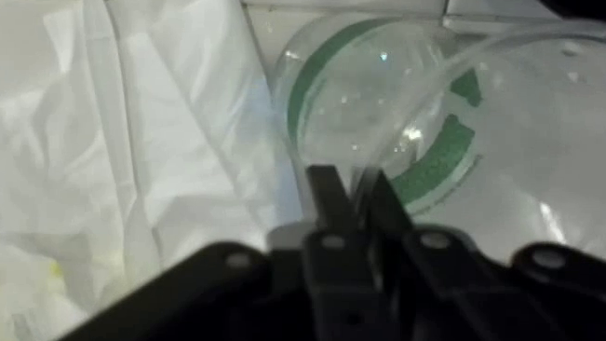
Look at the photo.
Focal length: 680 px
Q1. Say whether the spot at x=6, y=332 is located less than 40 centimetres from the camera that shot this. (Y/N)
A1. Y.

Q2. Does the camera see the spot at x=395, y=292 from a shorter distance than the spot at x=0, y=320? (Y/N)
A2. Y.

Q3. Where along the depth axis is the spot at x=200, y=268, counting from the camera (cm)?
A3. Around 11.7 centimetres.

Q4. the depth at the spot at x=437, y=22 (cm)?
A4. Around 27.0 centimetres.

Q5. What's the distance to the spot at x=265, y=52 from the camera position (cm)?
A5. Around 25.9 centimetres.

